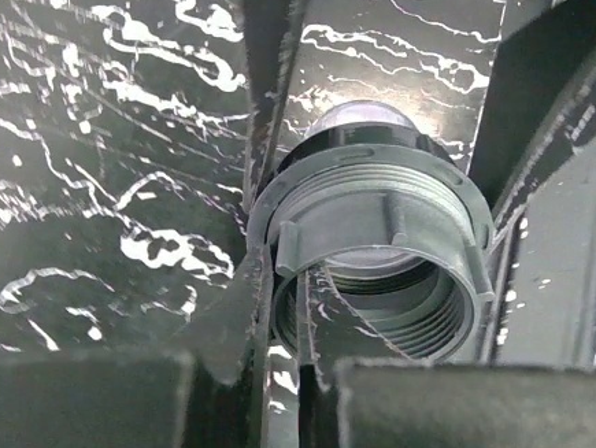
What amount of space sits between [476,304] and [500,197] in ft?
0.105

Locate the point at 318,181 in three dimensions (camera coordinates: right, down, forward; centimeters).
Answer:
(0.5, -1.1, 13.5)

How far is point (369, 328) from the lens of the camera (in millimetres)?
93

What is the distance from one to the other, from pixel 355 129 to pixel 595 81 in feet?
0.186

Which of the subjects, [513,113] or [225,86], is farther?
[225,86]

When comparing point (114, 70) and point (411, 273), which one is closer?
point (411, 273)

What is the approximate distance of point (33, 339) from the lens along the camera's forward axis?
31.9 cm

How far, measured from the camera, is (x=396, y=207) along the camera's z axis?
12.3cm

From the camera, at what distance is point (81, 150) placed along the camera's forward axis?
0.349m

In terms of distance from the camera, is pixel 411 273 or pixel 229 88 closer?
pixel 411 273

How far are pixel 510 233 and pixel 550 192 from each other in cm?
4.2

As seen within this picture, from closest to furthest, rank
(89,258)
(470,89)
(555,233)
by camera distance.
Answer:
(89,258) < (555,233) < (470,89)

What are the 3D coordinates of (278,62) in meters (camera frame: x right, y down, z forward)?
(-0.004, -0.038, 0.122)

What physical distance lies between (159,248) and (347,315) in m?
0.256

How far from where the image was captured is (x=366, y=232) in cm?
12.1

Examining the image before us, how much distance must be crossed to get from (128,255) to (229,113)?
0.381 feet

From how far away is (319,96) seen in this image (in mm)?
371

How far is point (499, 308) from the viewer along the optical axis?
345 millimetres

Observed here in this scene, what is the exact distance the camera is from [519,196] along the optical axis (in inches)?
5.52

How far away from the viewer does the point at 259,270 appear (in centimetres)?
12.9

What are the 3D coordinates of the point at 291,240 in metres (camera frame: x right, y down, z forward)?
(-0.002, 0.004, 0.129)

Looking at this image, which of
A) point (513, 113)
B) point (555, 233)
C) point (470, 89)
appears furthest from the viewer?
point (470, 89)

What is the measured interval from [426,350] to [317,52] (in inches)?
11.04
